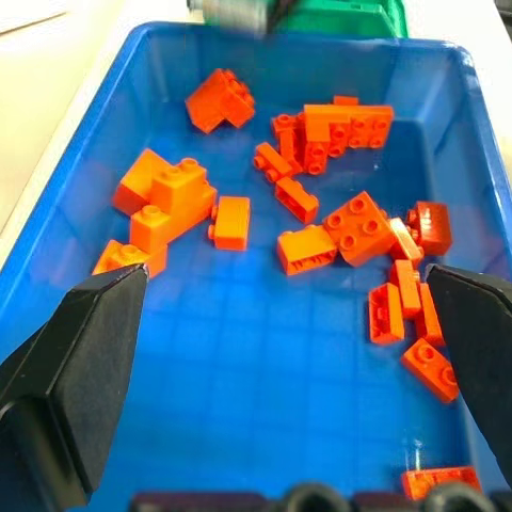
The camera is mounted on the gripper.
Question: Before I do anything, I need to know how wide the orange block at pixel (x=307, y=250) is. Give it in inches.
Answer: 1.2 inches.

